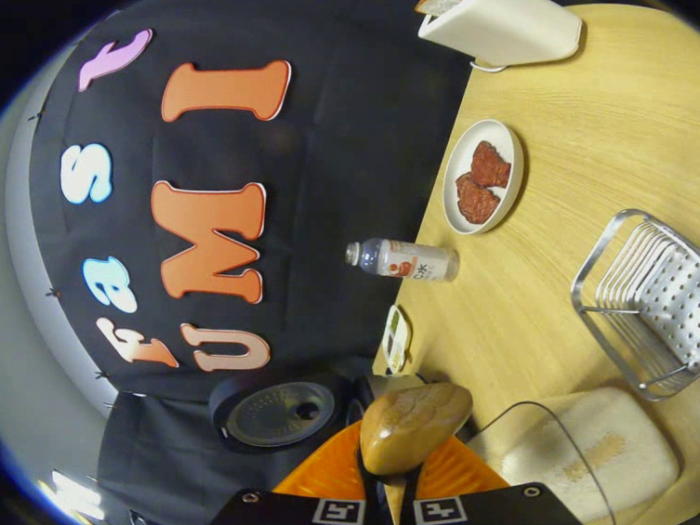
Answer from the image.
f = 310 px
Estimate the camera's range to the spot at (x=412, y=222).
Answer: Its depth is about 70.0 centimetres.
Estimate the camera's range to the spot at (x=169, y=461).
Answer: Its depth is about 79.0 centimetres.
Estimate the camera's range to the spot at (x=192, y=434).
Answer: Its depth is about 86.6 centimetres.
Estimate the camera's range to the spot at (x=330, y=120).
Answer: Its depth is about 55.4 centimetres.
Estimate the camera's range to the spot at (x=521, y=314).
Answer: Its depth is about 30.2 centimetres.
Estimate the camera's range to the spot at (x=297, y=216).
Answer: Its depth is about 67.6 centimetres.
